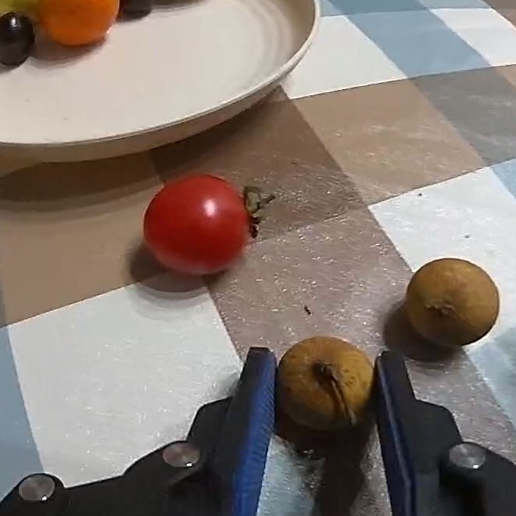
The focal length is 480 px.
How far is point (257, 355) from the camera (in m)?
0.120
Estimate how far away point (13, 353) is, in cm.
12.0
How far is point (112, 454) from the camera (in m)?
0.111
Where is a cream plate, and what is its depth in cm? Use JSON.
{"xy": [173, 72], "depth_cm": 20.0}
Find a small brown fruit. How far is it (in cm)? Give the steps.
Position in the image: (452, 297)
Endpoints: (452, 258), (452, 345)
Size in pixels = 345 − 258 = 87 px
True size ≈ 2.6 cm
Distance = focal length × true size / size in pixels = 480 × 2.6 / 87 = 14.3 cm
